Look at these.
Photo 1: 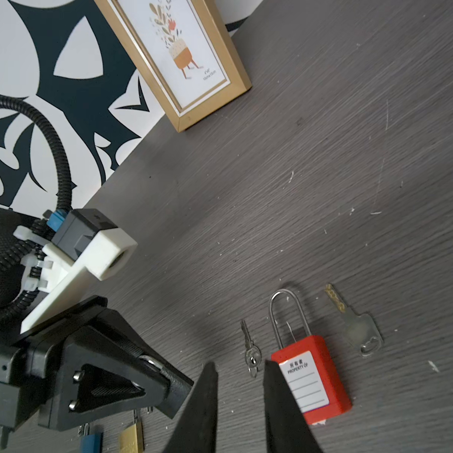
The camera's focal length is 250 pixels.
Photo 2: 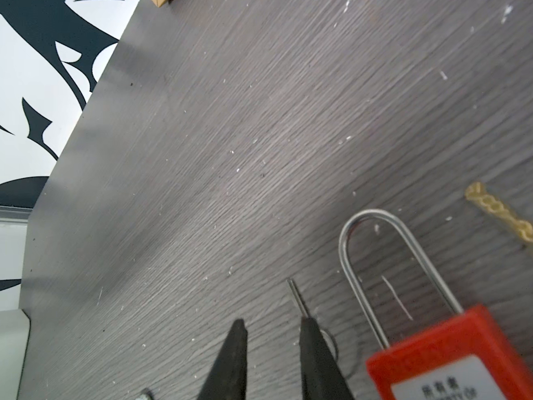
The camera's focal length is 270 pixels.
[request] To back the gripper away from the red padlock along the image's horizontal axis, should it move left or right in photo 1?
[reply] Left
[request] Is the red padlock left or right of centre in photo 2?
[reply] Right
